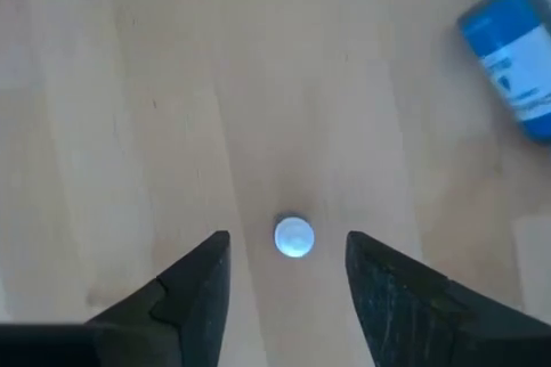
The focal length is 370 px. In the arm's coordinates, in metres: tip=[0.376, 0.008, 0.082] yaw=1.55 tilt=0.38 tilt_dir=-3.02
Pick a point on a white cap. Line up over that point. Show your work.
White cap: pixel (292, 236)
Where the gripper would land: (276, 234)
Offset right in the image ≈ 0.007 m
Offset up in the image ≈ 0.000 m
Image right, in the arm's axes = (cos(yaw), sin(yaw)) = (cos(1.55), sin(1.55)) = (0.021, 1.000)
Image up, in the arm's axes = (-sin(yaw), cos(yaw)) = (-1.000, 0.021)
Move = offset right × image right + offset up × image up = 0.007 × (0.021, 1.000) + 0.000 × (-1.000, 0.021) = (0.000, 0.007) m
Target = tip + move = (0.376, 0.008) + (0.000, 0.007) = (0.376, 0.015) m
Distance to move = √(0.000² + 0.007²) = 0.007 m
Already lined up (within 0.02 m)? 0.007 < 0.02, so yes
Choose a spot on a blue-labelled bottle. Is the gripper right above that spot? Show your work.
Blue-labelled bottle: pixel (537, 72)
Where the gripper would land: (276, 234)
Offset right in the image ≈ 0.115 m
Offset up in the image ≈ 0.073 m
Image right, in the arm's axes = (cos(yaw), sin(yaw)) = (cos(1.55), sin(1.55)) = (0.021, 1.000)
Image up, in the arm's axes = (-sin(yaw), cos(yaw)) = (-1.000, 0.021)
Move = offset right × image right + offset up × image up = 0.115 × (0.021, 1.000) + 0.073 × (-1.000, 0.021) = (-0.071, 0.117) m
Target = tip + move = (0.376, 0.008) + (-0.071, 0.117) = (0.305, 0.125) m
Distance to move = √((-0.071)² + 0.117²) = 0.137 m
Lined up (within 0.02 m)? 0.137 ≥ 0.02, so no
